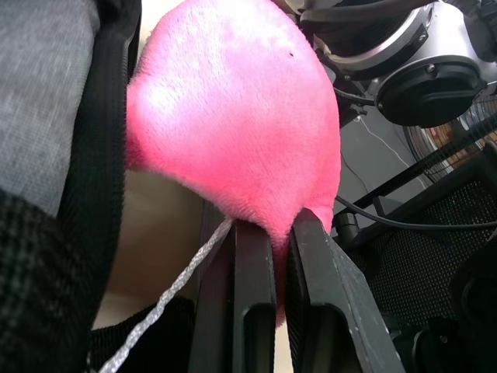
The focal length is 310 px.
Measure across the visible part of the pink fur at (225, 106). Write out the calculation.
Real span ≈ 7.5 cm
Edges: (150, 39), (332, 202)
Span in the image = √((332 - 150)² + (202 - 39)²) = 244 px
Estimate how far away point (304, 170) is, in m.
0.08
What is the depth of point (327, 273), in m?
0.06
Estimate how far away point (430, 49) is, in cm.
18.4
